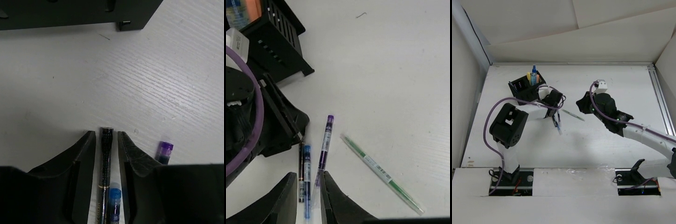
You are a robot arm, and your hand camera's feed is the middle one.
**Ignoring left-right and up-down, how far ahead of the fingers along the gripper's axis is the purple-capped pen at pixel <326, 140>? No need to be exact. Don't use digits.**
One hundred sixty-six millimetres.

**The purple-capped pen at pixel <326, 140> on the left side of the tool?**
No.

